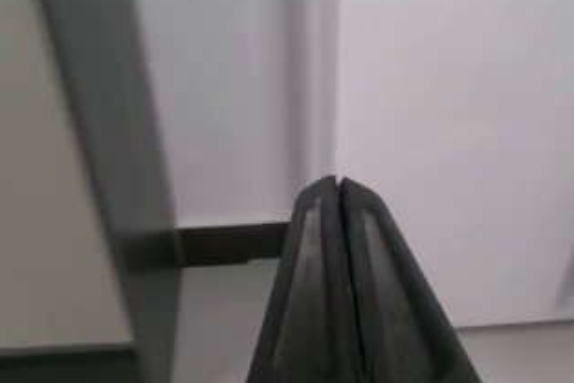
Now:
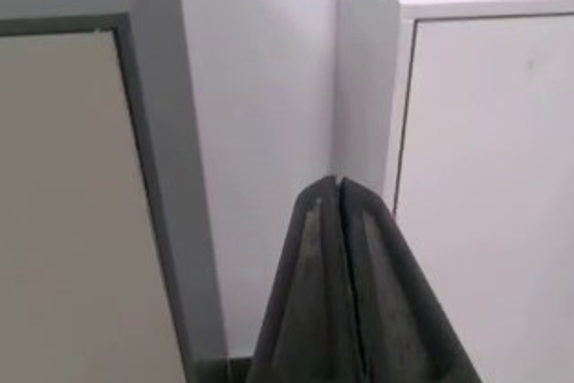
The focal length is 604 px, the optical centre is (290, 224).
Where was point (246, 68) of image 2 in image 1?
out of view
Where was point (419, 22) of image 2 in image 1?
out of view
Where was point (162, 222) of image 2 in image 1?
out of view
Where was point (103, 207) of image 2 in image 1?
out of view
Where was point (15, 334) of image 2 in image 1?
out of view
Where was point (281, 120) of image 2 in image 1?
out of view
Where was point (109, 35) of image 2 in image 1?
out of view
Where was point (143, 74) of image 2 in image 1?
out of view
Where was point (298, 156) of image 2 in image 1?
out of view
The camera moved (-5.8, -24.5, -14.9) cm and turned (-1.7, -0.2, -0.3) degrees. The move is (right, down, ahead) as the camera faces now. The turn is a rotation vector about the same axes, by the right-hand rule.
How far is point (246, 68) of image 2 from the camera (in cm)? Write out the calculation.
Same point in image 1: out of view, so can't triangulate
Depth by eye ≈ 69.0 cm
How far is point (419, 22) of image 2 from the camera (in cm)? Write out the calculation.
Same point in image 1: out of view, so can't triangulate
Depth by eye ≈ 39.5 cm
